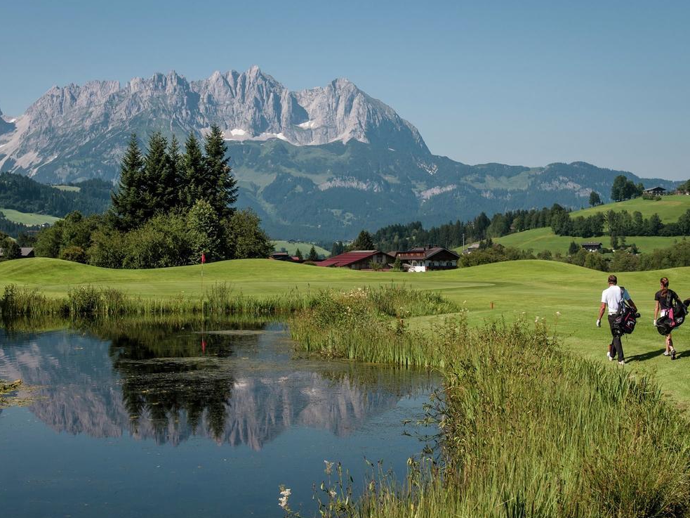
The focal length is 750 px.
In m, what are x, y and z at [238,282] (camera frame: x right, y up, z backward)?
(-10.24, -2.23, -71.62)

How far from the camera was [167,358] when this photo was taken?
3232 centimetres

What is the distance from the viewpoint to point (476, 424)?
52.9 feet

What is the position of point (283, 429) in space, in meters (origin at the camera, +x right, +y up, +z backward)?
(-1.67, -4.64, -20.40)

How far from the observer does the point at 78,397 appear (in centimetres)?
2434

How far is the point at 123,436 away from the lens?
64.8 ft

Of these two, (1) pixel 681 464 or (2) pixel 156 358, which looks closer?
(1) pixel 681 464

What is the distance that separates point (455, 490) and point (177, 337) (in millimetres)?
29166

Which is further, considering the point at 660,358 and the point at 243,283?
the point at 243,283

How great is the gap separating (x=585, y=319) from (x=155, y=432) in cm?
1985

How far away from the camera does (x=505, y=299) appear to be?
151 feet

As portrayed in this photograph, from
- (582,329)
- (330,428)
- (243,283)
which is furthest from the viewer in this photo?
(243,283)

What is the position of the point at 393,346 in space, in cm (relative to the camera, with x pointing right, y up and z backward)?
(198, -359, -3054)

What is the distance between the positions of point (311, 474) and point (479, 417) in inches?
153

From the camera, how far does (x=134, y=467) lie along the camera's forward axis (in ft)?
56.3

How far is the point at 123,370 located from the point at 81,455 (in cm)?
1123

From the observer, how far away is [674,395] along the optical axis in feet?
64.0

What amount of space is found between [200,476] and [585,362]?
11.6 meters

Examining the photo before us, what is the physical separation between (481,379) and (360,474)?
3.93 meters

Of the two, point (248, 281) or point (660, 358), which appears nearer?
point (660, 358)

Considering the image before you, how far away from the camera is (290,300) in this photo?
51791mm

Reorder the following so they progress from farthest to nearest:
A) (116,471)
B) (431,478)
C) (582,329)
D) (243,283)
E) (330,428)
(243,283)
(582,329)
(330,428)
(116,471)
(431,478)

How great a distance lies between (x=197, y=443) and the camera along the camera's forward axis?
1905 centimetres
